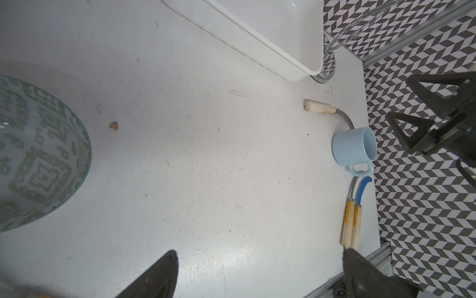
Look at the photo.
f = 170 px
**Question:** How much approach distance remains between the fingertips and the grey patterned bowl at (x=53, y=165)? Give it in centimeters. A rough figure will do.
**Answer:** 9 cm

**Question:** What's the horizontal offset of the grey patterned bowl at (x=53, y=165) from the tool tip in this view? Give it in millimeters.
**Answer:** left 208 mm

